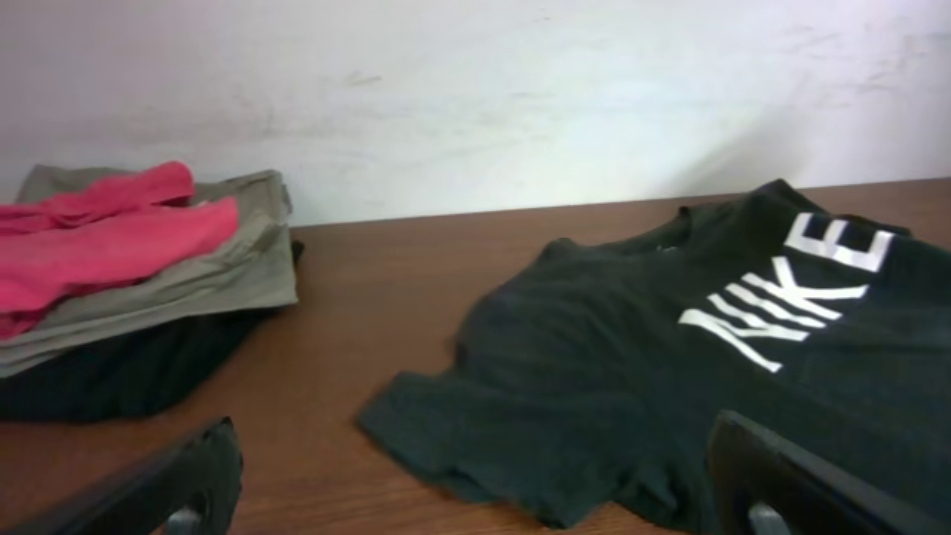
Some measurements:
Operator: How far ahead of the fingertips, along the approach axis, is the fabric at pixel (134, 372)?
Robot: Around 20.1 centimeters forward.
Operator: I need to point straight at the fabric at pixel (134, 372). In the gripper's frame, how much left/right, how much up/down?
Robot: Shift 24.4 centimeters left and 14.4 centimeters down.
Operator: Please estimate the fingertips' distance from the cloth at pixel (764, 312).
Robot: Distance is 41.5 centimeters.
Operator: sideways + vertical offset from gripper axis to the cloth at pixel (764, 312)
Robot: You'd move 25.3 centimeters right and 14.9 centimeters down.
